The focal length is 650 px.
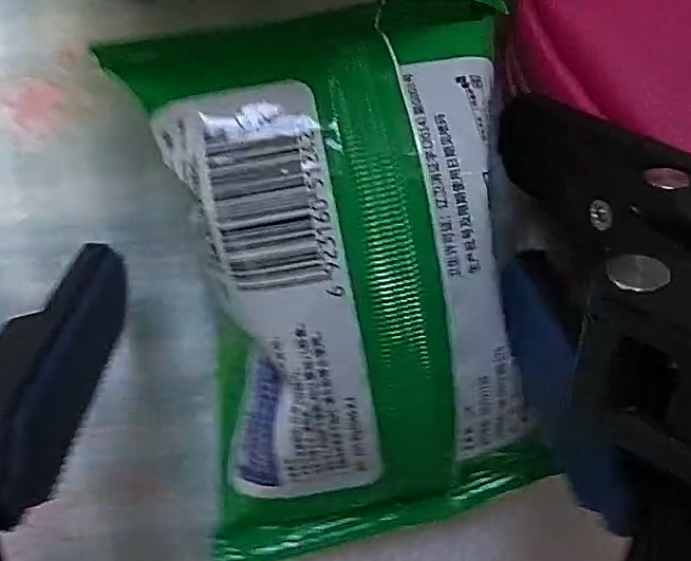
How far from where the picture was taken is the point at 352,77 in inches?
3.97

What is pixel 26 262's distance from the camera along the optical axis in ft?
0.41

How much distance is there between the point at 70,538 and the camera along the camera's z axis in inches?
5.17

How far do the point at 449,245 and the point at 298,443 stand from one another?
0.140ft

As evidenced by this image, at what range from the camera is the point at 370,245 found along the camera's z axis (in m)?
0.10

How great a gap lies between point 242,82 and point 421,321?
0.159ft

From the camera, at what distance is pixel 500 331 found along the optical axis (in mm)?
111

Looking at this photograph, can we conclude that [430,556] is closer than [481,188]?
No

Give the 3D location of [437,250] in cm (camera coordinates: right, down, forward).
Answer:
(1.5, -0.5, 10.6)

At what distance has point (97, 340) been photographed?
0.10 metres

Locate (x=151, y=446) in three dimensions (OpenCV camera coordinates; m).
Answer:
(-0.040, 0.037, 0.134)

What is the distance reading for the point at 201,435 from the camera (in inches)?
5.36

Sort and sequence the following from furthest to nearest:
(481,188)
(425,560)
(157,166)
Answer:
1. (425,560)
2. (157,166)
3. (481,188)

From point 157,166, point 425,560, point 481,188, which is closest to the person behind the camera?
point 481,188

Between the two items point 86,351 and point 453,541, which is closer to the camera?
point 86,351

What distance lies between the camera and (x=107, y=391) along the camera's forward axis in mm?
131

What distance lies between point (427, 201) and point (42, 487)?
72 millimetres

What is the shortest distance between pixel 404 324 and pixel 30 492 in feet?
0.21

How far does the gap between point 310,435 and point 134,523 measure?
0.05m

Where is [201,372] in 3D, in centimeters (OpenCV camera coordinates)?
(-3.0, 2.0, 13.5)

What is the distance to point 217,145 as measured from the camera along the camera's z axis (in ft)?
0.33

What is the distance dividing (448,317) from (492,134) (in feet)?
0.10
